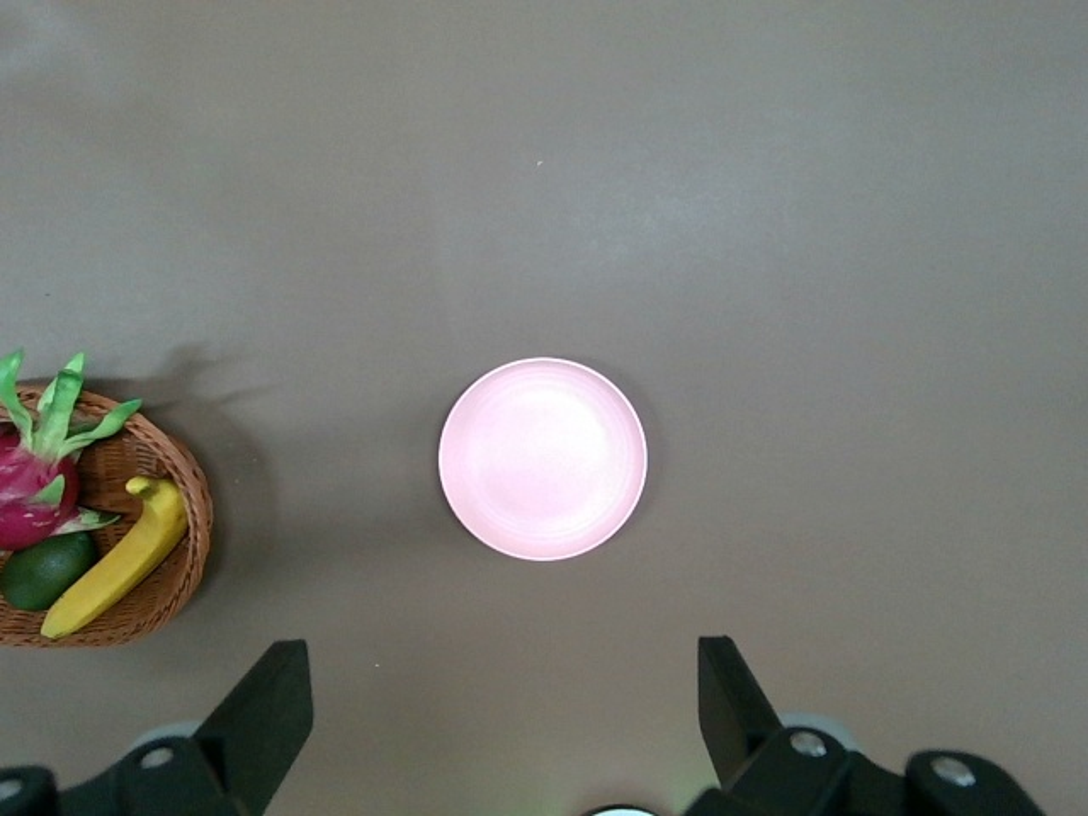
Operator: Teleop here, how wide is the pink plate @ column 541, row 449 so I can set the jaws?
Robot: 197 mm
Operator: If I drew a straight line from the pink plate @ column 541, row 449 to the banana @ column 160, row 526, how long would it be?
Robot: 359 mm
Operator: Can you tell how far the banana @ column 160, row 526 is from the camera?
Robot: 602 mm
